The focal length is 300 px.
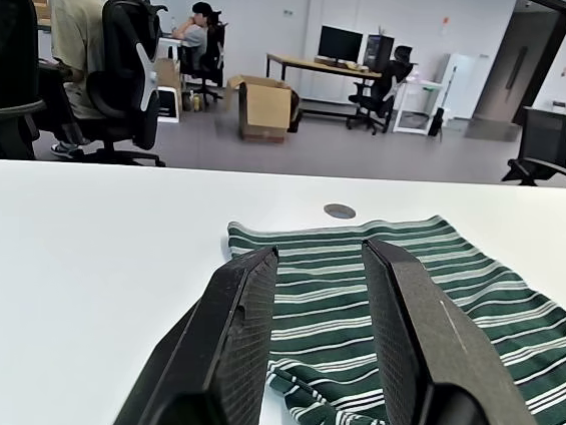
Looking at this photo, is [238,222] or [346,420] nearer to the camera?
[346,420]

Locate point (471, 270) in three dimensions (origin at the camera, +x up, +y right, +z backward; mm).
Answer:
(-76, 249, -383)

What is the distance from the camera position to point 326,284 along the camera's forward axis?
0.32 metres

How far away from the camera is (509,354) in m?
0.26

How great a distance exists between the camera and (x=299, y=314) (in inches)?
11.05

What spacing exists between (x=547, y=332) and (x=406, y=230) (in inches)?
8.38

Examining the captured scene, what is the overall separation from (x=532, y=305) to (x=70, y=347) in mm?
456

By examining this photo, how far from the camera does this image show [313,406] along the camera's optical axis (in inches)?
7.62

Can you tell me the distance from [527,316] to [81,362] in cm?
42.1

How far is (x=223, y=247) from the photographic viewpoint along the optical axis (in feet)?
1.22

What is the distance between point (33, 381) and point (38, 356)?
0.02 metres

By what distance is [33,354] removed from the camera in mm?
219

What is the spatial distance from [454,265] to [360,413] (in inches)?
10.79

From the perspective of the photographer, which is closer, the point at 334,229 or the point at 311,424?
the point at 311,424

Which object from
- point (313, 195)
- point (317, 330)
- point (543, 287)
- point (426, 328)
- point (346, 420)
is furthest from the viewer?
point (313, 195)

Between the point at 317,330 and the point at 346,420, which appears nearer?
the point at 346,420

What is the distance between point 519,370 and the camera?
9.55 inches

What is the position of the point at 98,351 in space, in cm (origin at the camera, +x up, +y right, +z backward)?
(-10.5, -13.9, -22.9)

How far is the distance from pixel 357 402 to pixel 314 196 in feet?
1.21

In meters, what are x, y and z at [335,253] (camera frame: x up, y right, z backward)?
(-0.052, 0.067, -0.382)

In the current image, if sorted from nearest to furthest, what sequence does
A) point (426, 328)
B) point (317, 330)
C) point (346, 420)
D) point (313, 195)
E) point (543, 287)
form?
1. point (426, 328)
2. point (346, 420)
3. point (317, 330)
4. point (543, 287)
5. point (313, 195)

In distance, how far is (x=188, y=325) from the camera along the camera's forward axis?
61 millimetres

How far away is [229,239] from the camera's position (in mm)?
373
